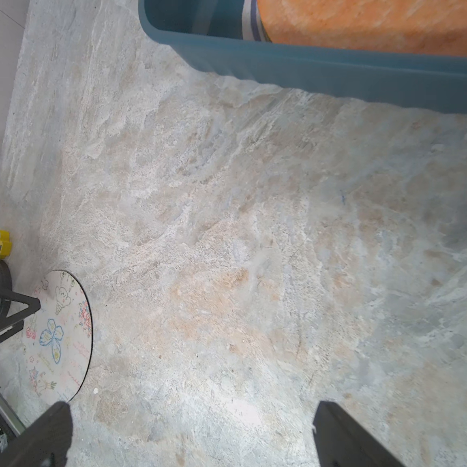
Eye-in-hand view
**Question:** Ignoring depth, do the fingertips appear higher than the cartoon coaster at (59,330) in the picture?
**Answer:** No

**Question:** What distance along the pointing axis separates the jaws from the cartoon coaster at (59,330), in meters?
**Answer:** 0.251 m

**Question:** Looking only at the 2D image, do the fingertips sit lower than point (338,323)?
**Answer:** Yes

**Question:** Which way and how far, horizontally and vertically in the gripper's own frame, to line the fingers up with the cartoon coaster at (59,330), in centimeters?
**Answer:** Left: 20.3 cm; down: 18.8 cm

